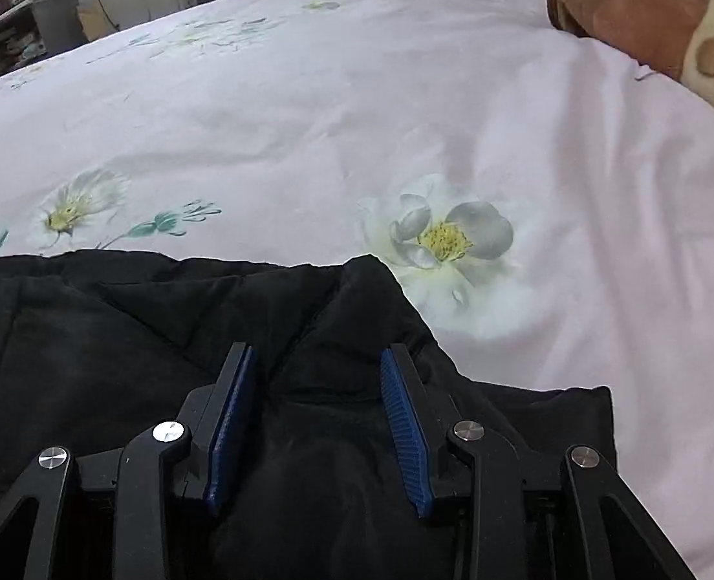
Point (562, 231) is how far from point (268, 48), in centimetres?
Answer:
40.3 cm
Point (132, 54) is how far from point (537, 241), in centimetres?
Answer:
66.7 cm
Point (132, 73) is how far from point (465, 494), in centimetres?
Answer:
60.2 cm
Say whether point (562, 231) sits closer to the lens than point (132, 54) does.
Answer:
yes
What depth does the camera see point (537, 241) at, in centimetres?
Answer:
18.9 cm
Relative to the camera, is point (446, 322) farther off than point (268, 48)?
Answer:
no
